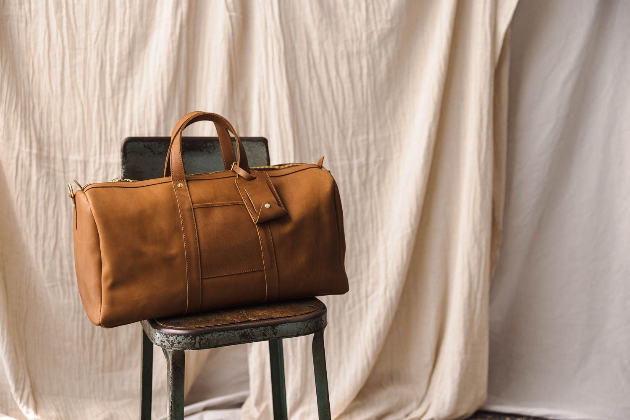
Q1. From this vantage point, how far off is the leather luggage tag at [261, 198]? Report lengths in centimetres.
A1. 151.4

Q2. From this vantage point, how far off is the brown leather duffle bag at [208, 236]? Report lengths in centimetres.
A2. 147.4

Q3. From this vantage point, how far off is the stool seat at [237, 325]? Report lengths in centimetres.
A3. 143.2

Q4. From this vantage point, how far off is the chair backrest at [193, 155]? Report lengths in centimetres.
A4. 179.8

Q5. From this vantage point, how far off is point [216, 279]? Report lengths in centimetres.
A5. 147.1

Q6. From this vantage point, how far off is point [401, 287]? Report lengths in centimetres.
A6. 231.1

